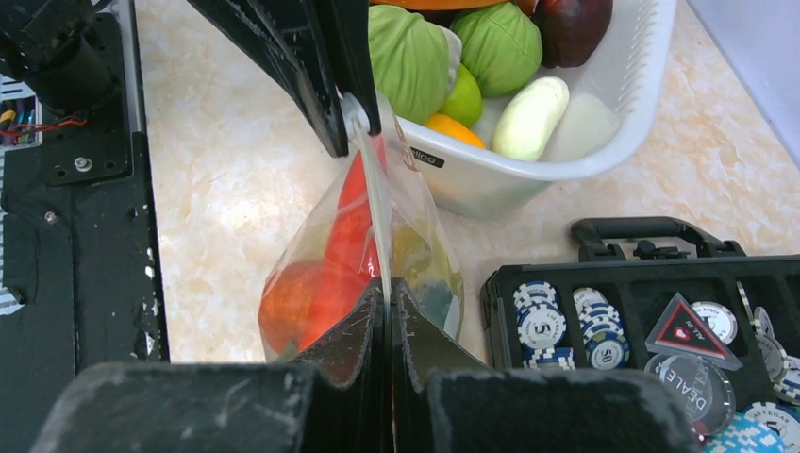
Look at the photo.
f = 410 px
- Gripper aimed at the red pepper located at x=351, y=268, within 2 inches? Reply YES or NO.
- YES
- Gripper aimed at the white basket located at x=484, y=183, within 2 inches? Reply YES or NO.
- NO
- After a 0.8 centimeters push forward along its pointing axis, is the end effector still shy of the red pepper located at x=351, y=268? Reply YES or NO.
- YES
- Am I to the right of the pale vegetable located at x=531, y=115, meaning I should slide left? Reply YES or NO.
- NO
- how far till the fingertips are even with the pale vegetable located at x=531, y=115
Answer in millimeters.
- 254 millimeters
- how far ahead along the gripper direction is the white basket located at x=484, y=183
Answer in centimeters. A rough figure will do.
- 15 centimeters
